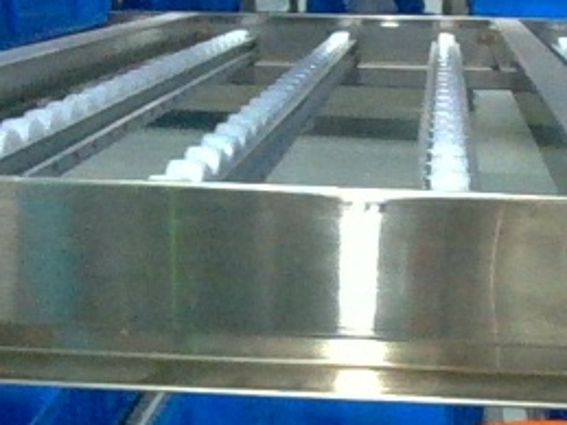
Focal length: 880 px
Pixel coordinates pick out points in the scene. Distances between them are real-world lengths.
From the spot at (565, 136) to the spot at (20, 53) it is 533 millimeters.
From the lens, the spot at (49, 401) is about 987 millimeters away.
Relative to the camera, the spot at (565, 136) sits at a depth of 508 millimeters.
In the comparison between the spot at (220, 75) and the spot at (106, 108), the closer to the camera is the spot at (106, 108).
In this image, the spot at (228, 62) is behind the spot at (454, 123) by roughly 476 millimeters.
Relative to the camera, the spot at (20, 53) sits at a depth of 848 millimeters.
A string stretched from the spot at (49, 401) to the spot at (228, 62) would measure 458 millimeters.
